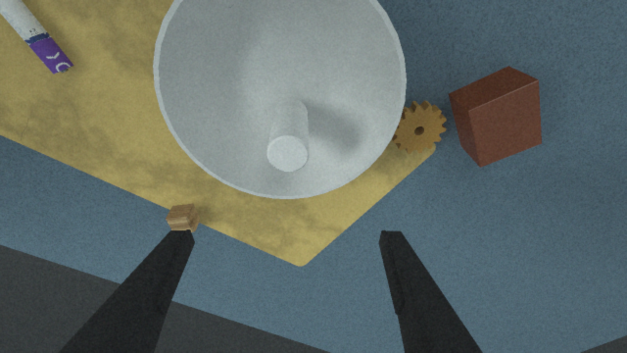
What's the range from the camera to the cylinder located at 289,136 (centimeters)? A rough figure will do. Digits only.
17
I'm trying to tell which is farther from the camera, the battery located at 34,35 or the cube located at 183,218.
cube
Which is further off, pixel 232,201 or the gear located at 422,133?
pixel 232,201
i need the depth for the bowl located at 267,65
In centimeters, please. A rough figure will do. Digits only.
21
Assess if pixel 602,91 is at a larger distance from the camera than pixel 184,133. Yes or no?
yes
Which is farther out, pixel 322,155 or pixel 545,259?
pixel 545,259
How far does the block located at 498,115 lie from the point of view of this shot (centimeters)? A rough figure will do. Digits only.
21
